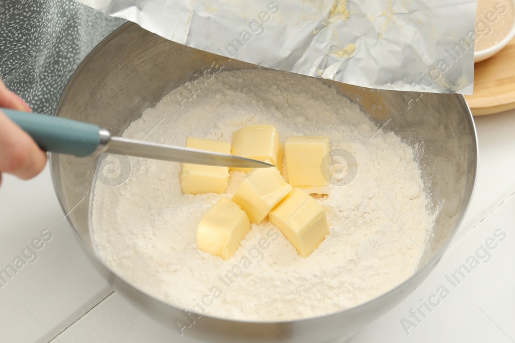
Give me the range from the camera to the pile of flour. 15.6in.
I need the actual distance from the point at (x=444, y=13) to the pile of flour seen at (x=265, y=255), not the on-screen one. 5.8in.
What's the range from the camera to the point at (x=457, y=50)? 16.3in.
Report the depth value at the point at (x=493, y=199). 17.0in.
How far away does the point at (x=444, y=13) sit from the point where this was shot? 16.5in.
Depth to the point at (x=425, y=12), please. 16.6in.
